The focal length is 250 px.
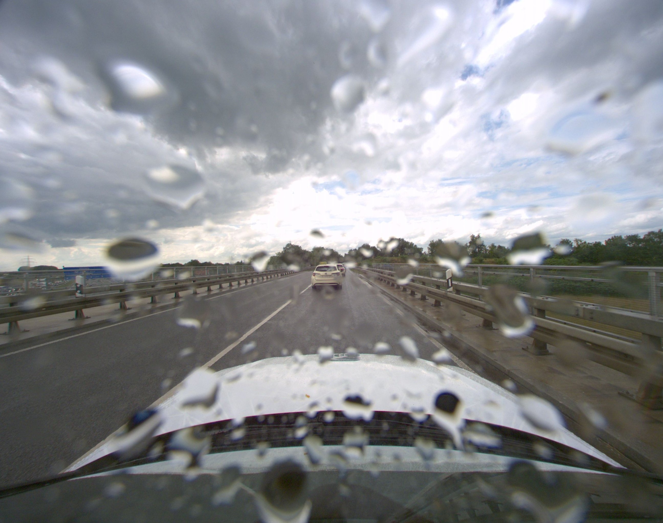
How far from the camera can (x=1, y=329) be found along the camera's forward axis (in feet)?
18.9

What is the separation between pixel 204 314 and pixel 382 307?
5.58 meters

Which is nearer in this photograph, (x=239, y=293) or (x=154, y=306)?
(x=154, y=306)

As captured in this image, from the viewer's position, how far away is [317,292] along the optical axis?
13.3m

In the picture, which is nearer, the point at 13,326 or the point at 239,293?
the point at 13,326

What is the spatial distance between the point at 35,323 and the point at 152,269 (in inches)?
306

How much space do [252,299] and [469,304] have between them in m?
8.27

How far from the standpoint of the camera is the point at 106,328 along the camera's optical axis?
19.6 feet

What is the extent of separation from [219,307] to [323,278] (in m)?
6.01

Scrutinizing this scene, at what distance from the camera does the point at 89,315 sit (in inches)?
284

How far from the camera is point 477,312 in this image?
491cm

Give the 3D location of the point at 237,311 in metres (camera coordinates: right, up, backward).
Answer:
(-3.17, -1.64, -7.98)

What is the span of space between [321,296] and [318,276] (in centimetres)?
257

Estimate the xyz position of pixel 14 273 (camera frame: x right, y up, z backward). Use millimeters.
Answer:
(-10203, -413, -7870)

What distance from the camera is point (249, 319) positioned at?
691cm

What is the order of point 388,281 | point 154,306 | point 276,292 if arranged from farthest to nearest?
point 388,281 → point 276,292 → point 154,306

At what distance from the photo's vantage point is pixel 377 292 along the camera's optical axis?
39.5ft

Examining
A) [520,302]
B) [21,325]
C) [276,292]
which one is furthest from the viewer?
[276,292]

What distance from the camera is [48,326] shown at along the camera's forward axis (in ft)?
19.6

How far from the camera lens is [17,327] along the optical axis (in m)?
5.53

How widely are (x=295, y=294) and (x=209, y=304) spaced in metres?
3.96

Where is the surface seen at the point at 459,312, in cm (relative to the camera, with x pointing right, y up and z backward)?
(318, -133, -642)
